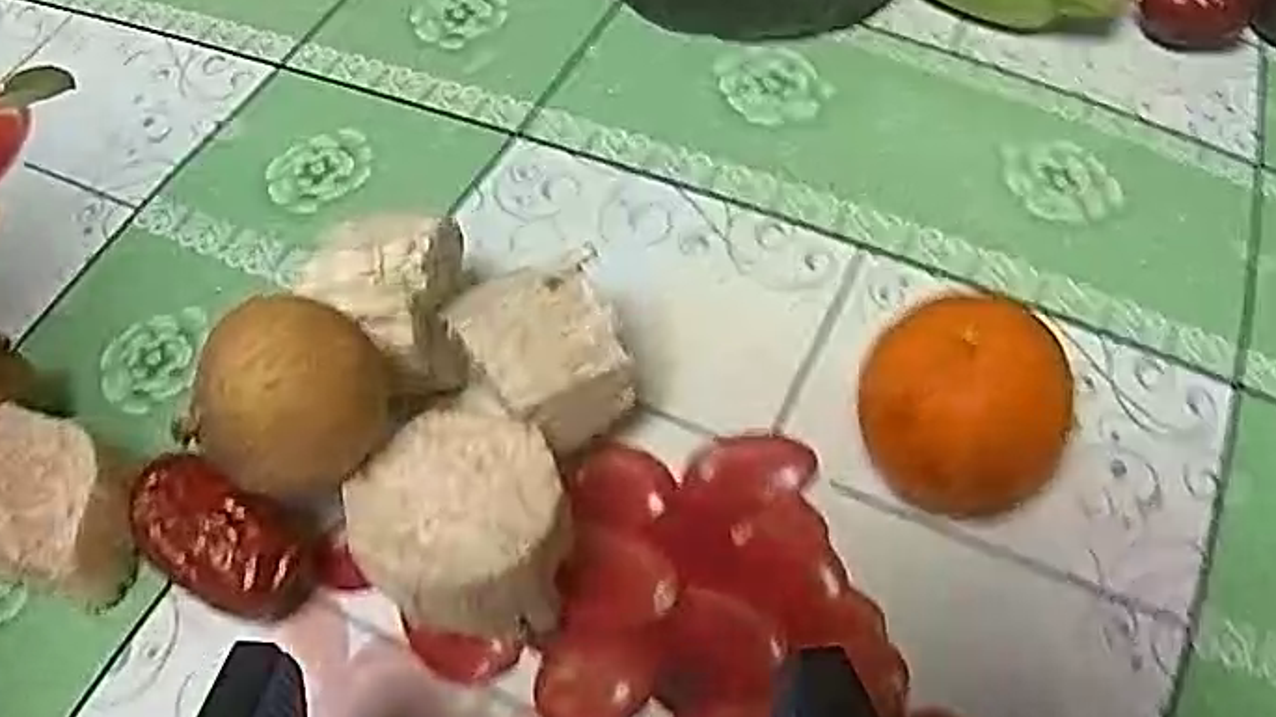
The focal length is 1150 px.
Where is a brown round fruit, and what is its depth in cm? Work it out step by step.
Location: (289, 392)
Edge pixels: (216, 325), (357, 466)
Size in the image = √((357 − 216)² + (466 − 325)²) = 199 px
True size ≈ 2.5 cm
Distance from the camera = focal length × true size / size in the image = 1150 × 2.5 / 199 = 14.4 cm
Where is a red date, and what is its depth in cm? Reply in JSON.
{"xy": [226, 542], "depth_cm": 14.8}
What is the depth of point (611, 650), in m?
0.149
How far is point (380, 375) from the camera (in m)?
0.143
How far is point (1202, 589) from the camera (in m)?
0.144
